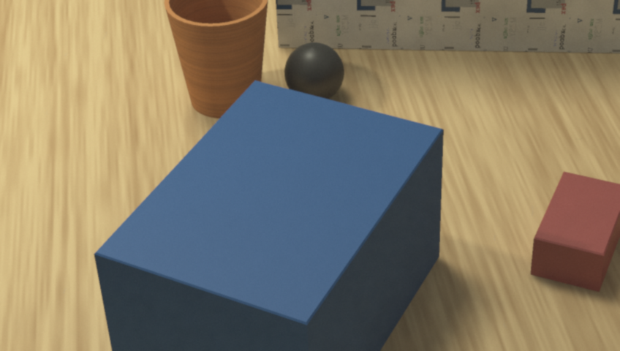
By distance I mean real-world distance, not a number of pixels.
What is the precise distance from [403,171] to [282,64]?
266 mm

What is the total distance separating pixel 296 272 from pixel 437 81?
1.032 feet

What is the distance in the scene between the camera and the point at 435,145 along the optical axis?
68.4 cm

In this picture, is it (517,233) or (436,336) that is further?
(517,233)

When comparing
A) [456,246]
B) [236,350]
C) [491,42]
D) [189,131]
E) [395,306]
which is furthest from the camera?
[491,42]

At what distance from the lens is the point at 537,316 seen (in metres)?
0.71

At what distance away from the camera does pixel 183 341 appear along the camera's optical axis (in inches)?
24.77

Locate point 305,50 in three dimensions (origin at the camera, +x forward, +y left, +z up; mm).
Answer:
(850, 3, 81)

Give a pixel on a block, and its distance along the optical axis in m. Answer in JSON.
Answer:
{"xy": [578, 232], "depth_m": 0.716}

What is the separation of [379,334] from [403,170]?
0.09 m

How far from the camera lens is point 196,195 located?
2.141 ft

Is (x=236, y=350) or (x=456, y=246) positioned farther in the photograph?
(x=456, y=246)

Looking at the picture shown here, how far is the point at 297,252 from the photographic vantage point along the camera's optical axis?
2.022 feet

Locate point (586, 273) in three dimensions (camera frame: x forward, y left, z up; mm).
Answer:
(714, -152, -54)

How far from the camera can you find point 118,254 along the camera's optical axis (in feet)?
2.04

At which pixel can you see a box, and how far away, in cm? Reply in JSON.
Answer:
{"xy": [279, 232], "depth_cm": 62.8}

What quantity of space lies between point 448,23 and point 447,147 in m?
0.11

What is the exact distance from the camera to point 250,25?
816mm

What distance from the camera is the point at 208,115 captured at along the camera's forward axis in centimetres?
86.3
